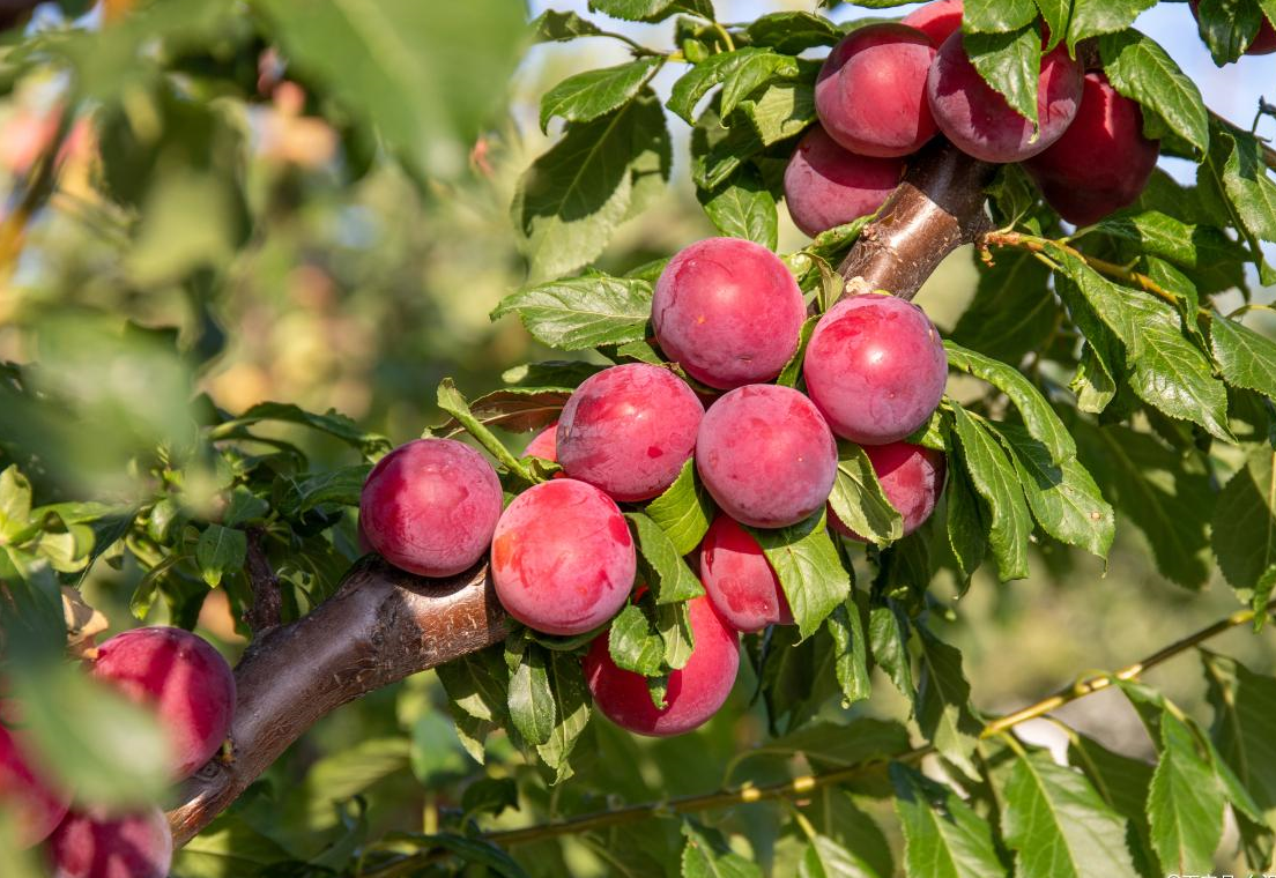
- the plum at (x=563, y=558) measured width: 0.05 metres
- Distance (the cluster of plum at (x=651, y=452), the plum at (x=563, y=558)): 0.05 metres
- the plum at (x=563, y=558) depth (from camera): 0.52 metres
